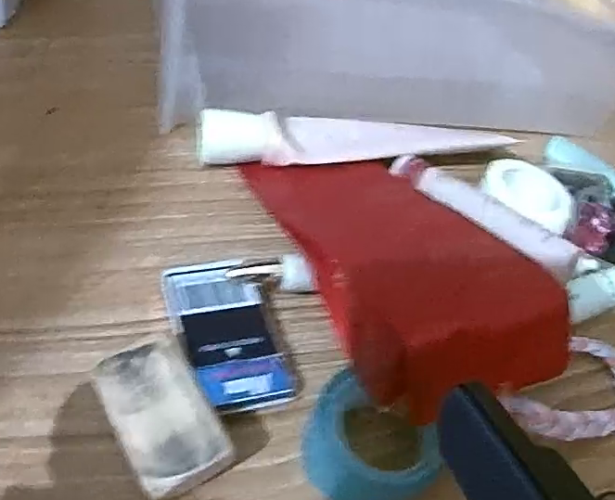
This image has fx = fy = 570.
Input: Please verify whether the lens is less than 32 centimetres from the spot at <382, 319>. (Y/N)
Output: Y
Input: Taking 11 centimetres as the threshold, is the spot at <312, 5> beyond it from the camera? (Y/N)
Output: Y
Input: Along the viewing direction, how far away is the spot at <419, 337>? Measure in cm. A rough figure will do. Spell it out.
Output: twelve centimetres
